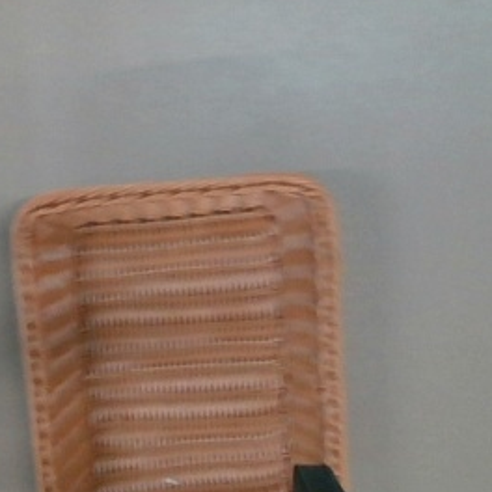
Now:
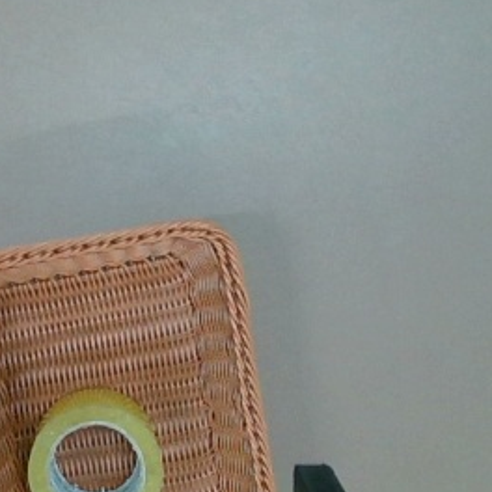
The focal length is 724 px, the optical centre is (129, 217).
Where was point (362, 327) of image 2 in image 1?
[455, 301]
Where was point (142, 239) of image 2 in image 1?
[233, 189]
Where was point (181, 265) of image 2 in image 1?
[271, 219]
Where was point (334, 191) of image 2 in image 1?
[442, 155]
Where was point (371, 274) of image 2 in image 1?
[472, 247]
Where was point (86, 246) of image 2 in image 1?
[175, 192]
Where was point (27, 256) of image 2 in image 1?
[113, 196]
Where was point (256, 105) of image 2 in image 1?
[368, 56]
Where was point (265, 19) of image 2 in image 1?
out of view
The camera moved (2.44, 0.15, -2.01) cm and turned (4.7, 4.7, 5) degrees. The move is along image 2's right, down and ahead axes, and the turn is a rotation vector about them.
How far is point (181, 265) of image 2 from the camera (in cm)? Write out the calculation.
In image 1: (271, 219)
Lens distortion: small
Without the rotation = (271, 219) rotated by (-4.7, -4.7, -5) degrees = (213, 268)
Shift in x = 213 - 181 = 32 px
Pixels from centre = 213 - 129 = 84 px
Depth = (focal length · move right - pixels from centre · move ahead) / shift = (724 · 2.44 - 84 · (-2.01)) / 32 = (1766.56 - (-168.84)) / 32 = 1935.4 / 32 = 60.5 cm
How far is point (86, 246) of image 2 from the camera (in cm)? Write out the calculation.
In image 1: (175, 192)
Lens distortion: small
Without the rotation = (175, 192) rotated by (-4.7, -4.7, -5) degrees = (116, 250)
Shift in x = 116 - 86 = 30 px
Pixels from centre = 116 - 129 = -13 px
Depth = (focal length · move right - pixels from centre · move ahead) / shift = (724 · 2.44 - (-13) · (-2.01)) / 30 = (1766.56 - 26.13) / 30 = 1740.43 / 30 = 58.0 cm
